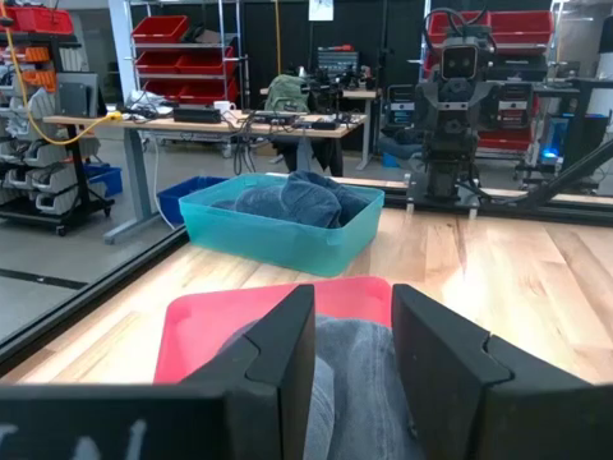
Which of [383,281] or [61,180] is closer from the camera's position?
[383,281]

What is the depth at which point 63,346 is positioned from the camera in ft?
1.291

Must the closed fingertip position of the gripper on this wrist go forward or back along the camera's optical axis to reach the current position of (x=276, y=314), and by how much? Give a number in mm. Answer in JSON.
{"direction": "back", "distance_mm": 23}

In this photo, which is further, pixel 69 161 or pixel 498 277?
pixel 69 161

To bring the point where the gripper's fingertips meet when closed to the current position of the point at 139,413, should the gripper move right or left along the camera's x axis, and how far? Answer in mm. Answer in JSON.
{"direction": "left", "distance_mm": 27}

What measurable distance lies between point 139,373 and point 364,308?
0.205 metres

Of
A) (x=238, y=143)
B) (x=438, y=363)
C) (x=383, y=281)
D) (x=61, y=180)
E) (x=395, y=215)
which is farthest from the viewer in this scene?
(x=61, y=180)

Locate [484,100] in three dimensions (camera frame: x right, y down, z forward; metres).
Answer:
(0.232, -0.169, 0.530)

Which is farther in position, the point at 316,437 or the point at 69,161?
the point at 69,161

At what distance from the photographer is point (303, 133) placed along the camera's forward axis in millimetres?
2102

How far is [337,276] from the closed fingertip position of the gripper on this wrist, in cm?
41.7

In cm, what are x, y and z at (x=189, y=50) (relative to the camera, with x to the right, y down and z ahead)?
(-129.0, -198.5, 460.7)

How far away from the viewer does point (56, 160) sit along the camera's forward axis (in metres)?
2.693

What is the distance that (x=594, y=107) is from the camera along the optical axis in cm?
346.1

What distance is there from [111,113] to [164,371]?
2431 mm

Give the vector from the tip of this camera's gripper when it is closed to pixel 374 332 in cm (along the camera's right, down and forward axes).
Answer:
(2.6, 3.8, 12.5)

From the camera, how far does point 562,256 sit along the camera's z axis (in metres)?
0.566

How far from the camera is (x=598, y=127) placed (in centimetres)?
340.7

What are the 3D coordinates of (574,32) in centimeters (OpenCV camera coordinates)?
(243.3, -179.5, 367.1)

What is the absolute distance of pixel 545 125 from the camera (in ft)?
11.801

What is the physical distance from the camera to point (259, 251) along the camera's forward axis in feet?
1.826

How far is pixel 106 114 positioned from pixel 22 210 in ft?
3.384

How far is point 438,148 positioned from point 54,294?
213.5cm

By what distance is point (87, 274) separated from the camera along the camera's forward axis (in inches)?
91.97

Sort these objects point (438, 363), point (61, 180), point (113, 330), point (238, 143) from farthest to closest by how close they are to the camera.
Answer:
point (61, 180) → point (238, 143) → point (113, 330) → point (438, 363)

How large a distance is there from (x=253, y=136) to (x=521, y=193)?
1.630 m

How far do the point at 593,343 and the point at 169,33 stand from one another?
16.578 feet
